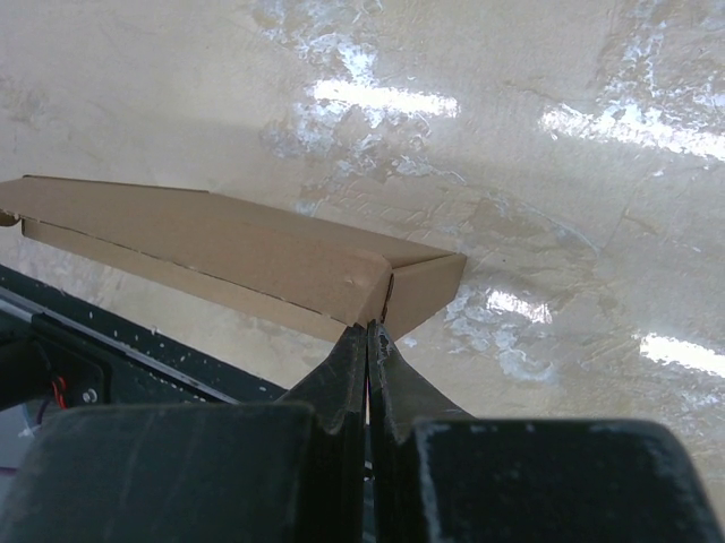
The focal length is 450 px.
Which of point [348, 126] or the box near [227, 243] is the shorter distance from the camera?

The box near [227, 243]

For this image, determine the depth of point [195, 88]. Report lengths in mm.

335 millimetres

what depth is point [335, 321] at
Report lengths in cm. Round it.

15 centimetres

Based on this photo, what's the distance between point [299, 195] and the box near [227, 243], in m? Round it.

0.14 metres

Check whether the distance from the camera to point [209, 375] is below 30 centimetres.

No

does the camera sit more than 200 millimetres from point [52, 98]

Yes

